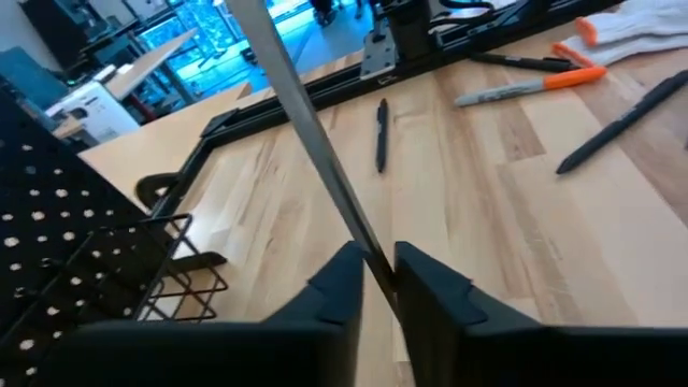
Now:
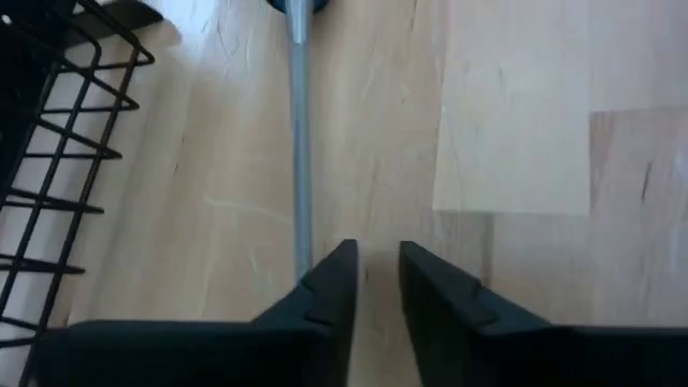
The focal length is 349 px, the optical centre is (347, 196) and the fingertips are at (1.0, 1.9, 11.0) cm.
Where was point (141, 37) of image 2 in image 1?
[218, 271]
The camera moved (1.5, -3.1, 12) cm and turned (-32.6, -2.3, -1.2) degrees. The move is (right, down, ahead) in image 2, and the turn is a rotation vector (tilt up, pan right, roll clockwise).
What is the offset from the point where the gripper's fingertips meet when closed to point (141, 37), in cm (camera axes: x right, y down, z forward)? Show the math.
Same point in image 1: (218, 271)
Lens distortion: small
With the camera's turn undone = (218, 271) rotated by (32.6, 2.3, 1.2) degrees = (229, 63)
Disparity in x = 229 - 141 = 88 px
Pixels from centre = 229 - 347 = -118 px
Depth = (focal length * move right - pixels from centre * move ahead) / disparity = (349 * 1.5 - (-118) * 12) / 88 = (523.5 - (-1416)) / 88 = 1939.5 / 88 = 22.0 cm
Right of the camera ~ -13.2 cm
Down from the camera ~ -10.2 cm
Offset = (right, down, depth) - fingertips = (-13.2, -10.2, 22.0) - (1.0, 1.9, 11.0) = (-14.2, -12.1, 11.0) cm
If I closed now, would that point be between the fingertips? no
